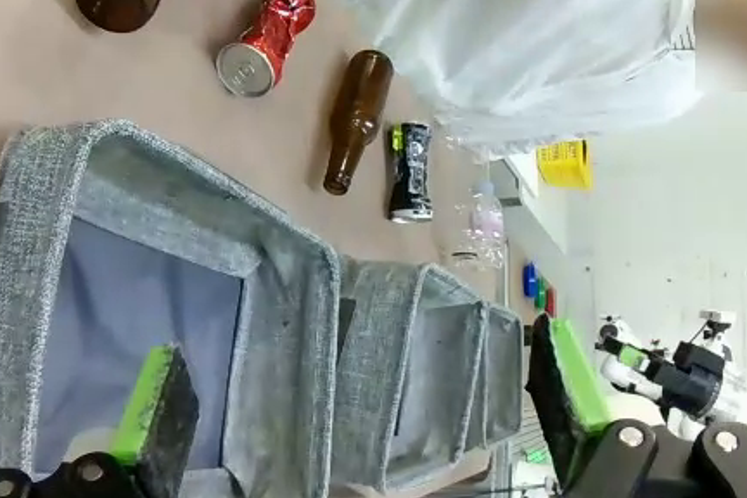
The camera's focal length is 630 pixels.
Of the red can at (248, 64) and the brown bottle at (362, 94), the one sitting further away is the brown bottle.
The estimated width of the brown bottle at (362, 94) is 5 centimetres.
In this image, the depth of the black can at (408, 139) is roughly 80 centimetres.
